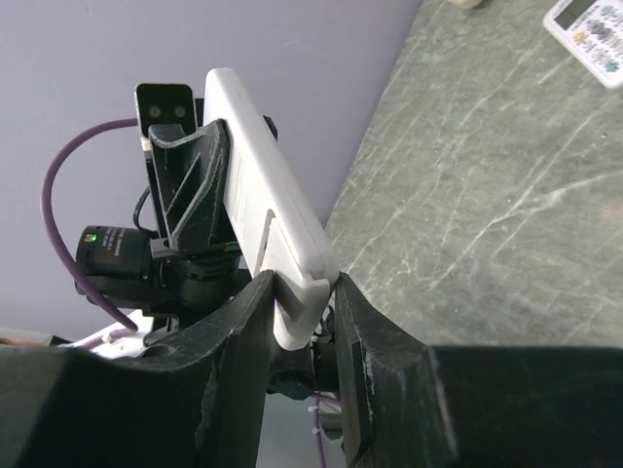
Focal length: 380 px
### Can you tell how far the point at column 399, row 399 is from the camera?
39 mm

### I need to know which is nearer the camera, the point at column 525, row 215 or the point at column 34, row 142.
The point at column 525, row 215

### Is the camera more than 80 mm away from the point at column 208, row 175? (Y/N)
Y

### How far does the point at column 525, row 215 sit from the point at column 129, row 349?
398 mm

### What is the depth value of the point at column 129, row 349?
360 mm

### How far off is the point at column 208, row 175 from the point at column 399, row 399?
160 mm

